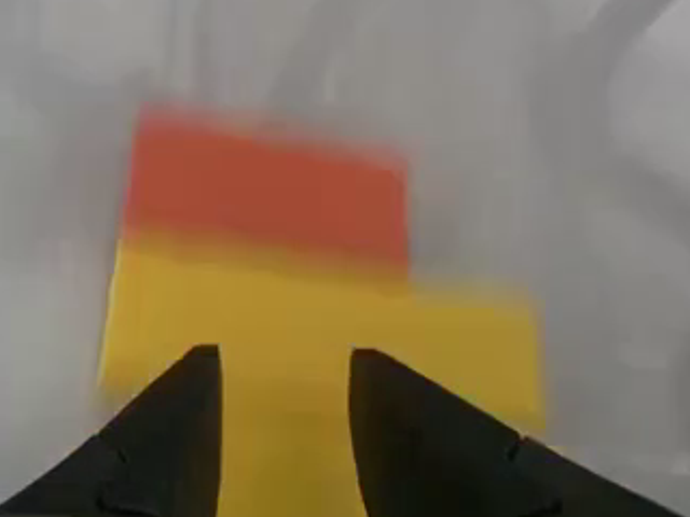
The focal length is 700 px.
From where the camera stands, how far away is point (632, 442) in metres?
0.20

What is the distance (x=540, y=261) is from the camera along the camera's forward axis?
20.8 cm

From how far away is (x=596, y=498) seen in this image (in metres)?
0.07

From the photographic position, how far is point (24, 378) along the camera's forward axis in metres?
0.14

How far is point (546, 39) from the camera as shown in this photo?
0.782ft

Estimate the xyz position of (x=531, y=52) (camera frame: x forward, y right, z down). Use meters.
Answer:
(0.234, 0.058, -0.065)

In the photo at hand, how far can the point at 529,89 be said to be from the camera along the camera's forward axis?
0.23m

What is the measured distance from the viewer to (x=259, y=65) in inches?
7.48

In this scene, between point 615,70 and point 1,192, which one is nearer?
point 1,192

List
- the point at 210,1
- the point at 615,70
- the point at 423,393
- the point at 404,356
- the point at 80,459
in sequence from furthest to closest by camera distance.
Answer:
the point at 615,70, the point at 210,1, the point at 404,356, the point at 423,393, the point at 80,459

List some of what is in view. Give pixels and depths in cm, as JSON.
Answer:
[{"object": "yellow bars", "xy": [305, 356], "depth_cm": 14.8}]

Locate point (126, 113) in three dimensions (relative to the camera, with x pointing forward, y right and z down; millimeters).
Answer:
(168, -55, -36)

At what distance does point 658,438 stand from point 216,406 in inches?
6.08

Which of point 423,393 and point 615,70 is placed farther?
point 615,70

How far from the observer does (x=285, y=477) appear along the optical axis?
13.8 cm

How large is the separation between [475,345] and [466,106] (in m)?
0.08

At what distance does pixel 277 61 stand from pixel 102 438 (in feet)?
0.47

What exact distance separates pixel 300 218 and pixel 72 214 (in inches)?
2.07
